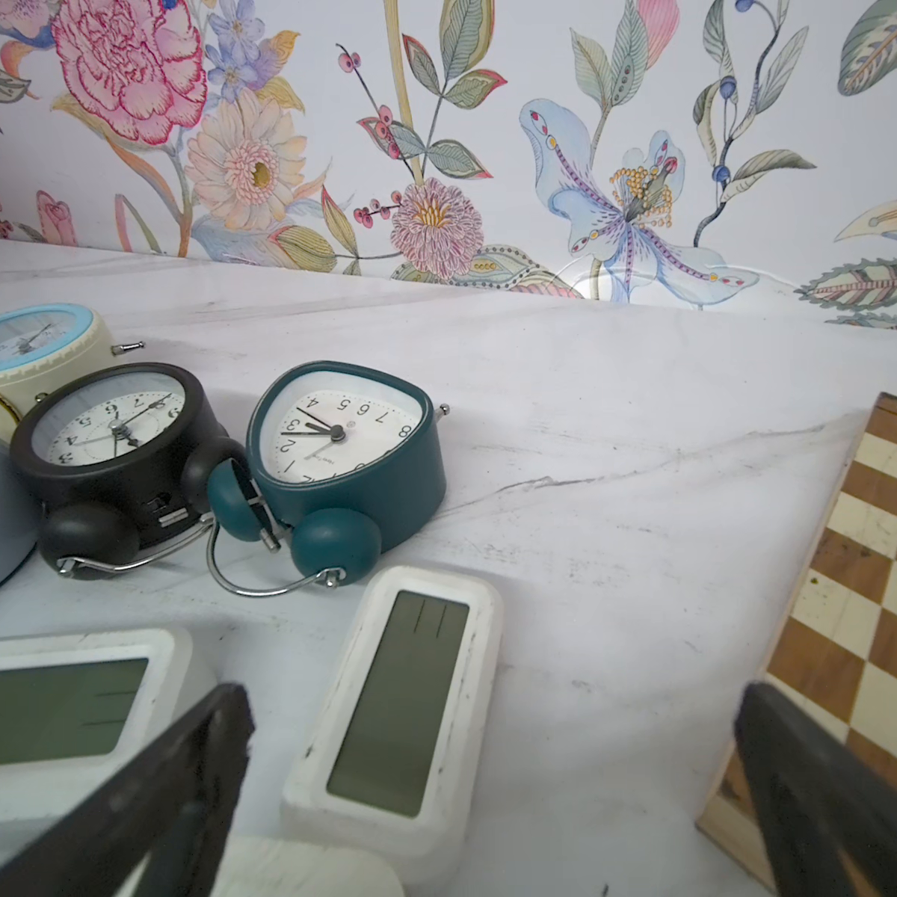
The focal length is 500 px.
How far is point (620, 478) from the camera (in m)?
0.278
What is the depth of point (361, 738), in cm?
15.5
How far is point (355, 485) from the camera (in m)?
0.205
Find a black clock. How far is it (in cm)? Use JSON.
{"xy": [121, 443], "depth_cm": 23.6}
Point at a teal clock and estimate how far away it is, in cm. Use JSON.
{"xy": [340, 469], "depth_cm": 21.8}
